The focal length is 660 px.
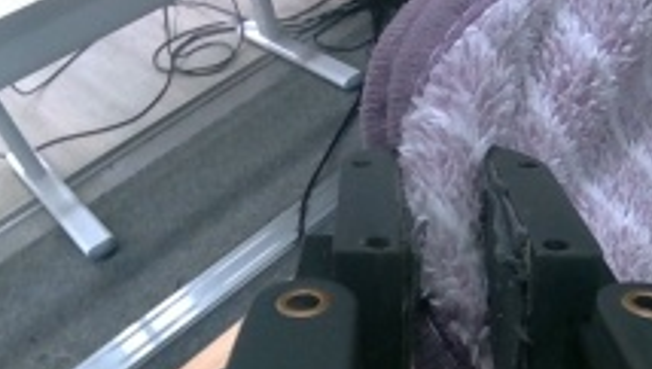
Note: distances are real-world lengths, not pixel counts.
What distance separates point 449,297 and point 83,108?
6.511 ft

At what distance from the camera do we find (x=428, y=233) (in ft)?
0.327

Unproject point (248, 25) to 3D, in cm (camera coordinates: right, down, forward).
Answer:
(-23.3, -49.1, 212.3)

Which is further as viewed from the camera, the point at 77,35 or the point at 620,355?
the point at 77,35

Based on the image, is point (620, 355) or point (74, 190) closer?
point (620, 355)

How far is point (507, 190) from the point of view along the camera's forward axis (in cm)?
9.4

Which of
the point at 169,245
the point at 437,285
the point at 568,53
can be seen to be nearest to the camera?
the point at 437,285

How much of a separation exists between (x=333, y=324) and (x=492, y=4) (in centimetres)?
8.4

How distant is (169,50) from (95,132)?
15.92 inches

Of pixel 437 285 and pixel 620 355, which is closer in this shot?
pixel 620 355

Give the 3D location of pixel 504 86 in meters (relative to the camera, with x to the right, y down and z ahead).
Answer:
(0.033, -0.018, 0.118)

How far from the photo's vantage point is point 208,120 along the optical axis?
5.931 feet

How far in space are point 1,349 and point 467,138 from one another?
143.8cm

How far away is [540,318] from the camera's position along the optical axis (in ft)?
0.262

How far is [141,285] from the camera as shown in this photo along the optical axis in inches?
55.56

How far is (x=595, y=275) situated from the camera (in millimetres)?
77

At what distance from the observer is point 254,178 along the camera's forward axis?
1604 mm

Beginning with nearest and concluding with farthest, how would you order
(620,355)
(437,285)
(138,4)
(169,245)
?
(620,355)
(437,285)
(169,245)
(138,4)

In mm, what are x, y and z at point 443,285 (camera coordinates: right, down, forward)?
(18, 15, 98)

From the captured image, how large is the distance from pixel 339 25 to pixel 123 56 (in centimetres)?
67.5

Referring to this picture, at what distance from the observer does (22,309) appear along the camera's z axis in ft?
4.643

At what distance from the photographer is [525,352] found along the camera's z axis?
0.082 metres
